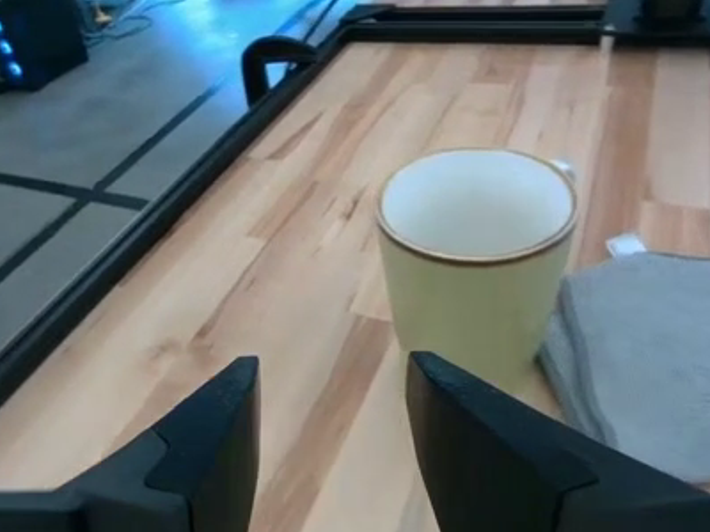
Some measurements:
**Question:** Find the distance between the point at 86,394 and the camera. Use millimeters. Reply in plain English.
**Answer:** I'd say 362 millimeters.

**Question:** Find the distance between the point at 219,98 and the camera. Use millimeters. Reply in plain English.
**Answer:** I'd say 2722 millimeters.

**Question:** Find the distance between the point at 139,330 and the camera. Use millimeters. Reply in plain English.
**Answer:** I'd say 404 millimeters.

**Question:** Find the distance between the point at 231,32 and the camera. Use millimeters. Reply in plain English.
**Answer:** I'd say 3396 millimeters.

**Question:** Find the distance between the point at 421,254 and the camera. Use millimeters. Reply in plain English.
**Answer:** I'd say 268 millimeters.

**Question:** Find the distance between the point at 212,467 and the camera. Use millimeters. Reply in plain English.
**Answer:** I'd say 64 millimeters.

**Question:** Depth to the point at 162,139, please. Use millimeters. Reply in plain English.
**Answer:** Maybe 2457 millimeters.

